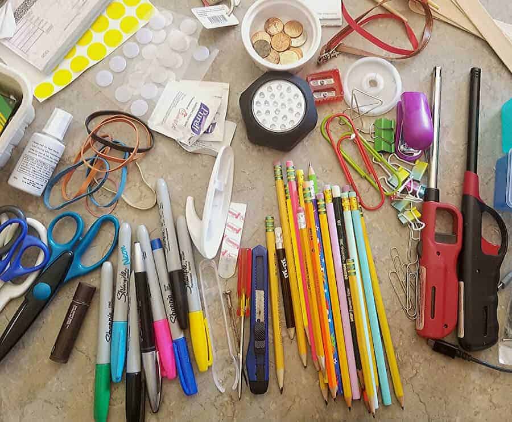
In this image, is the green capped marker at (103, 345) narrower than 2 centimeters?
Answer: yes
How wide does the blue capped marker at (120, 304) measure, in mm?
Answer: around 12 millimeters
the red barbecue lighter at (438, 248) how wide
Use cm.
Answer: around 3.8 centimeters
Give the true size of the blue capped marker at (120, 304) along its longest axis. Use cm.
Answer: around 13.6 centimeters
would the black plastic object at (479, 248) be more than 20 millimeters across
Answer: yes
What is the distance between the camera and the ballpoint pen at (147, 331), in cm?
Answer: around 60.6 centimeters
